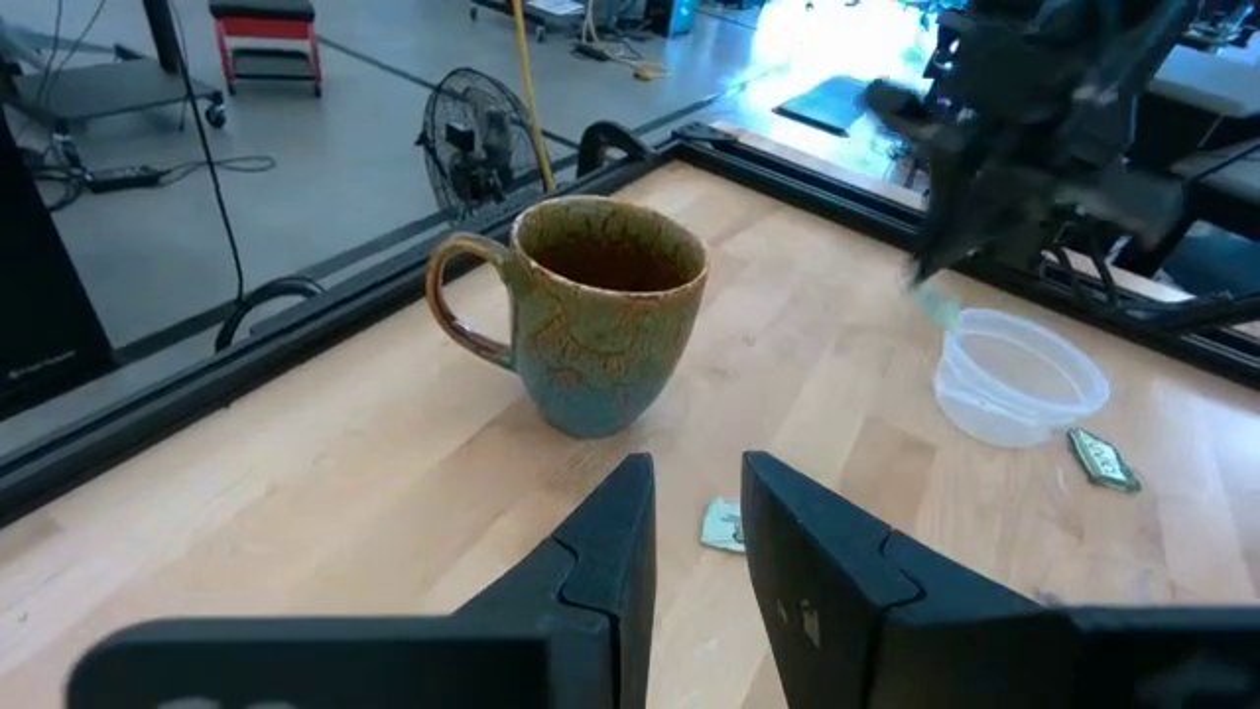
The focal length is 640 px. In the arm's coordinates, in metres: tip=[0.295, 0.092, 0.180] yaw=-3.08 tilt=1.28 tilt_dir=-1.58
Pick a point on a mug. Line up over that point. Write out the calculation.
Mug: at (601, 264)
Where the gripper would land: below the image
Error right in the image: about -0.009 m
Error up in the image: about 0.262 m
Image right, in the arm's axes = (cos(yaw), sin(yaw)) = (cos(-3.08), sin(-3.08)) = (-0.998, -0.062)
Image up, in the arm's axes = (-sin(yaw), cos(yaw)) = (0.062, -0.998)
Move = error right * image right + error up * image up = -0.009 * (-0.998, -0.062) + 0.262 * (0.062, -0.998) = (0.025, -0.261) m
Target = tip + move = (0.295, 0.092) + (0.025, -0.261) = (0.320, -0.169) m
Distance to move = sqrt(0.025^2 + (-0.261)^2) = 0.262 m
Lined up to begin with (within 0.02 m)? 0.262 >= 0.02, so no
